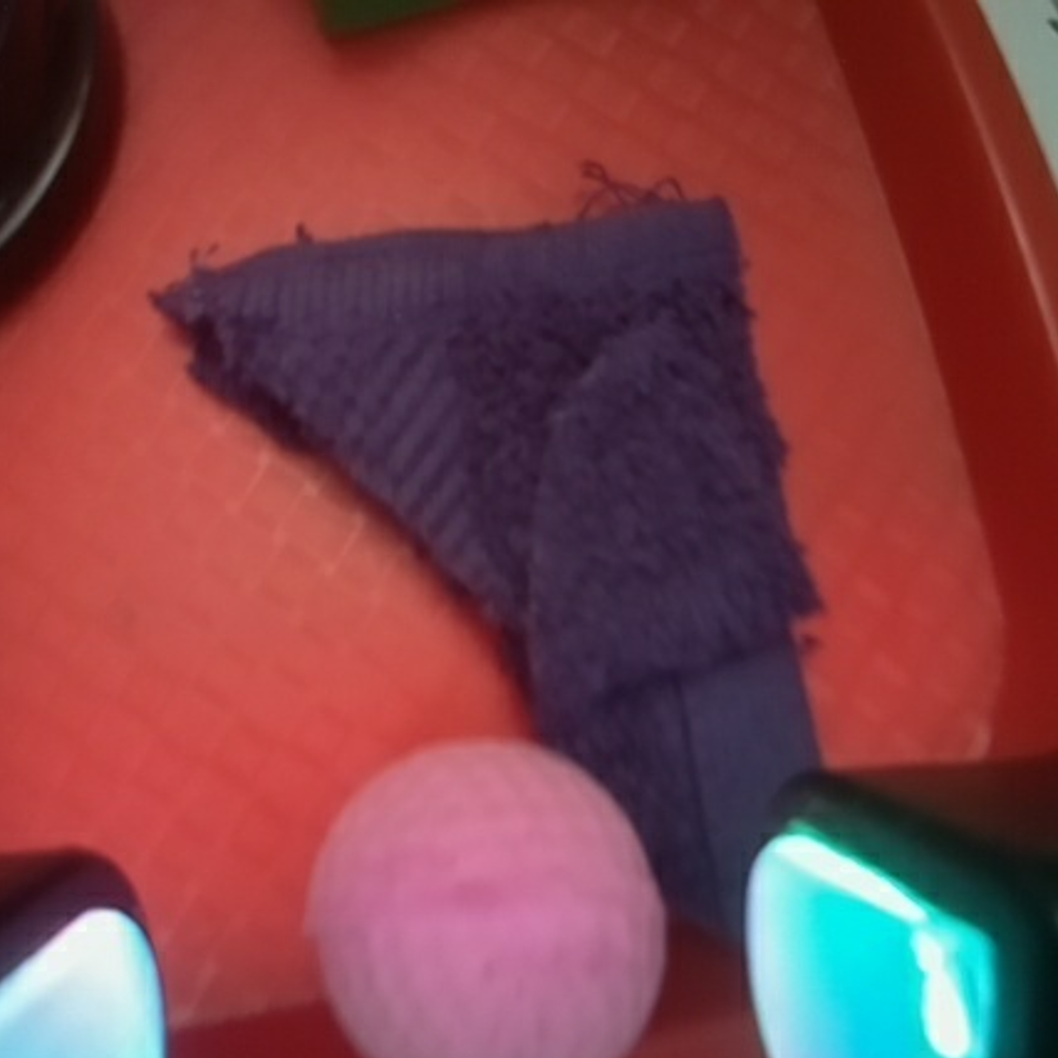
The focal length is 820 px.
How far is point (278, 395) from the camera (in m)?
0.10
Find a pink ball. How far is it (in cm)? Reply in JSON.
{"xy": [491, 925], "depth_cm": 7.9}
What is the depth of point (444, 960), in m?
0.08
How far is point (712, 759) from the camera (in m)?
0.10
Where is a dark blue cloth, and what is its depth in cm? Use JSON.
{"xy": [578, 496], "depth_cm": 10.3}
